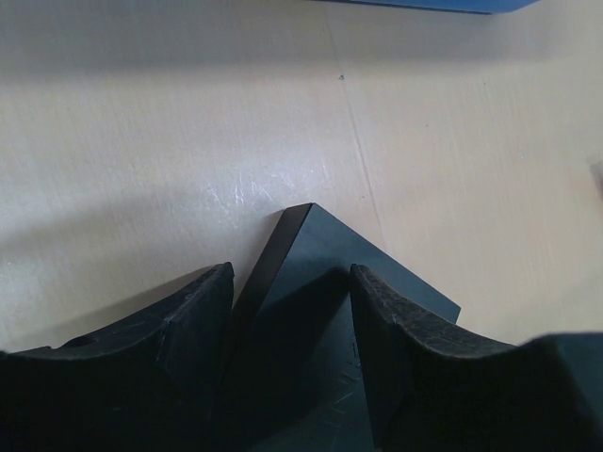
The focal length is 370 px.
* **depth difference (the spot at pixel 577,84 farther than the spot at pixel 221,30) (inches):** 6
* **the spot at pixel 434,22 ↔ the spot at pixel 577,84 distance (inches):** 6
* **camera range to the spot at pixel 336,149 (inches):** 7
* **camera proximity the spot at pixel 434,22 vs the spot at pixel 557,90:** spot at pixel 434,22
* **the spot at pixel 221,30 to the spot at pixel 517,224 straight line (inches):** 9
* **which nearer the spot at pixel 517,224 vs the spot at pixel 346,88:** spot at pixel 346,88
